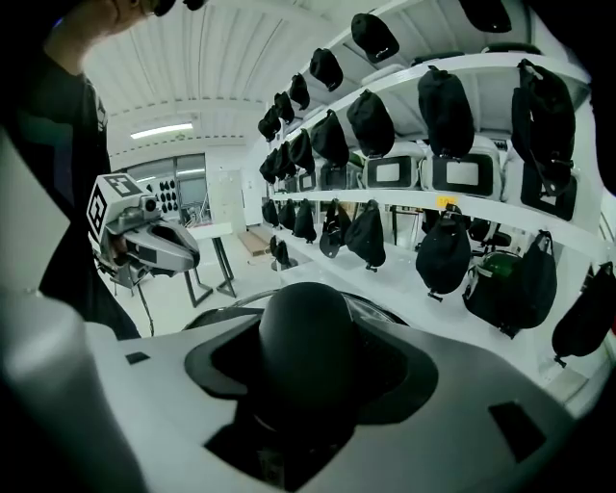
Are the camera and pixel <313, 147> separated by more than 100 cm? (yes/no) no
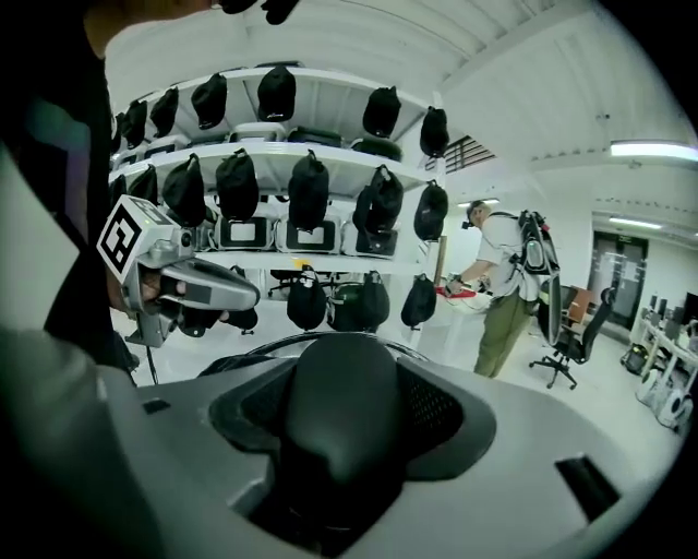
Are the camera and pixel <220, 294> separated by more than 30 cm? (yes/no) no
